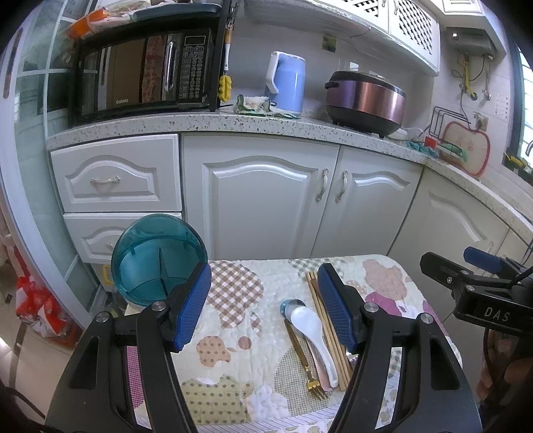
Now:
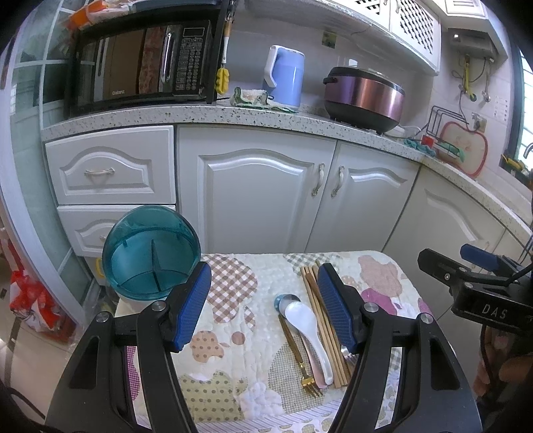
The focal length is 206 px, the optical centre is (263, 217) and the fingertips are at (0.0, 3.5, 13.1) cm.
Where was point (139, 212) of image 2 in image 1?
[146, 220]
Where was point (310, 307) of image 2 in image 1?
[315, 312]
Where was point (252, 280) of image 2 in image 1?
[258, 286]
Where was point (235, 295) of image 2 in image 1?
[241, 301]
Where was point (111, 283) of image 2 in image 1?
[119, 290]
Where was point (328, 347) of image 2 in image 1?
[334, 351]
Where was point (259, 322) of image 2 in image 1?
[265, 327]
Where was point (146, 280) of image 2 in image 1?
[154, 287]
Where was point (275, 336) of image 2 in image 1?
[281, 341]
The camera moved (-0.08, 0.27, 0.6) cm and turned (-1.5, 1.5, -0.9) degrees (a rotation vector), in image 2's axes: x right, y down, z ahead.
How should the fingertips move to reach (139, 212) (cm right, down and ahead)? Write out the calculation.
Match in image 1: (146, 220)
Lens distortion: too large to triangulate
Depth by eye ≈ 22.9 cm
Right of the camera ≈ -16.0 cm
Down from the camera ≈ -0.7 cm
Offset = (right, down, depth) - fingertips = (-16.0, -0.7, 22.9) - (0.0, 3.5, 13.1) = (-16.0, -4.2, 9.8) cm
Between the fingers? no
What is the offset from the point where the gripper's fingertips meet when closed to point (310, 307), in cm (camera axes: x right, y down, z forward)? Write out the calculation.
Match in image 1: (315, 312)
Lens distortion: too large to triangulate
Depth by eye ≈ 31.1 cm
Right of the camera ≈ 7.8 cm
Down from the camera ≈ 15.0 cm
Offset = (right, down, depth) - fingertips = (7.8, 15.0, 31.1) - (0.0, 3.5, 13.1) = (7.8, 11.5, 18.0) cm
Between the fingers? no
